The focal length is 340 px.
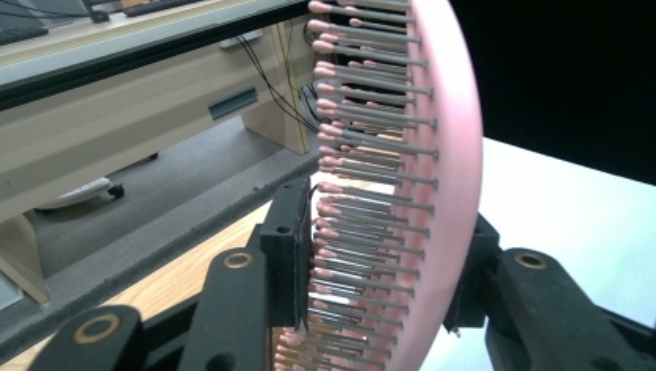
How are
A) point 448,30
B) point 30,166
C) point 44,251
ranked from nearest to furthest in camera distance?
point 448,30 → point 30,166 → point 44,251

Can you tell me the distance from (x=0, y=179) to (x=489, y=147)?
1281 mm

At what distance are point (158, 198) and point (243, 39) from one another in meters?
0.825

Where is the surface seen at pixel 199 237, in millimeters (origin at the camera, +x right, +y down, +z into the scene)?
(-499, 201, 1318)

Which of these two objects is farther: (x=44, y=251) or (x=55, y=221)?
(x=55, y=221)

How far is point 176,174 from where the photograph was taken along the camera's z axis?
1.719 metres

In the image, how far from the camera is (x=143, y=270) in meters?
1.224

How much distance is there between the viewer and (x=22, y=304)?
3.847 ft

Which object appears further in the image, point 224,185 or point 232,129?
point 232,129

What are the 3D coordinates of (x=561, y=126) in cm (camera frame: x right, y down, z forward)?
(59.4, -15.2, 86.0)

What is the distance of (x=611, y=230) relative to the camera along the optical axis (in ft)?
0.937

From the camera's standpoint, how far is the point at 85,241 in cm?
139.8

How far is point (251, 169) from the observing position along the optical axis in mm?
1646

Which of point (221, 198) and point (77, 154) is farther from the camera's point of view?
point (221, 198)

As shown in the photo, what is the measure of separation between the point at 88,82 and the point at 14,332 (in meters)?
0.901

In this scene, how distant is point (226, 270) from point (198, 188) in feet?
5.340

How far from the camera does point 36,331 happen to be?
1074mm

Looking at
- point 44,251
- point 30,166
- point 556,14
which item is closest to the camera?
point 556,14

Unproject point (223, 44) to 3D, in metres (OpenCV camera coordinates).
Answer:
(-0.378, -0.507, 1.220)

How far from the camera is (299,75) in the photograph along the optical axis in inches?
58.77

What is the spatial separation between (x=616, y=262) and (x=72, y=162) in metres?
1.334

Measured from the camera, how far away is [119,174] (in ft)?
5.928

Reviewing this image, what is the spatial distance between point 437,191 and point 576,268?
0.269m
